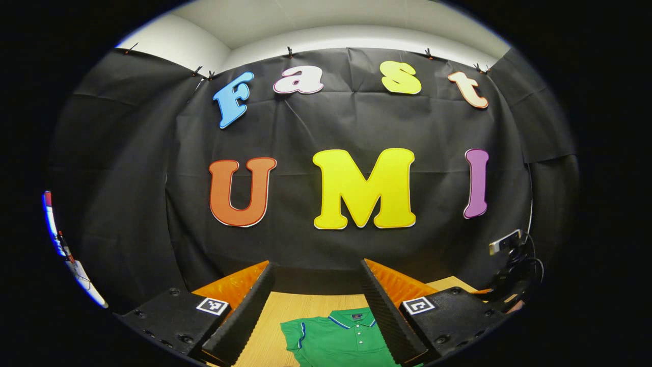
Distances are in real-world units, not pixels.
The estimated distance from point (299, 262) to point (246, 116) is 65 centimeters.
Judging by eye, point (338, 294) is 50 centimeters from the camera.
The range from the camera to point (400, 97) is 48 centimeters.
